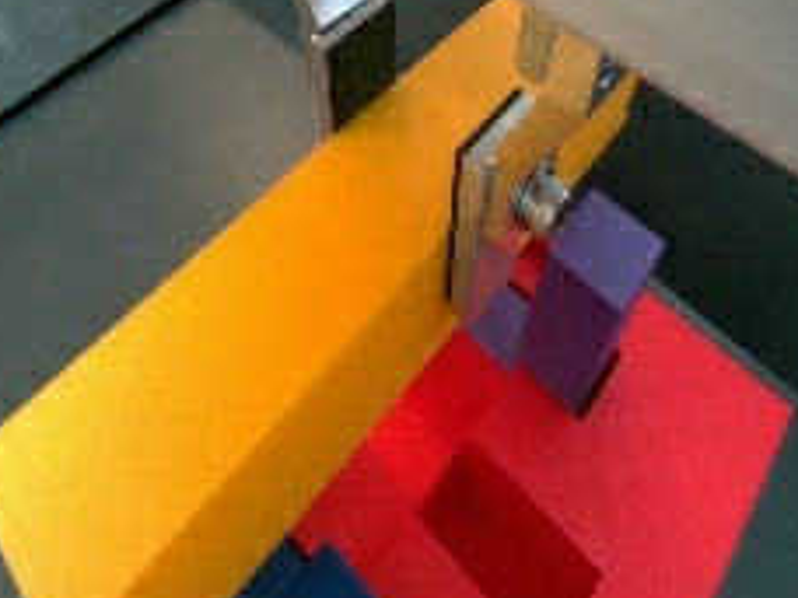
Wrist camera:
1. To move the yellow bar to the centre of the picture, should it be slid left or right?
right
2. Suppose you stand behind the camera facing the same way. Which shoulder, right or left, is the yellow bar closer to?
left
